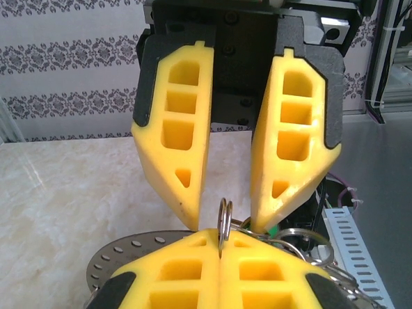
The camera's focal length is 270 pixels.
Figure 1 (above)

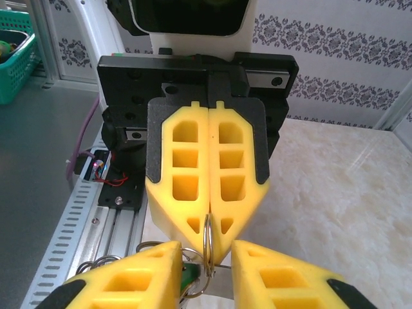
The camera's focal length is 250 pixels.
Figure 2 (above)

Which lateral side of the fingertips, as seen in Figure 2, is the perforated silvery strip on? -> left
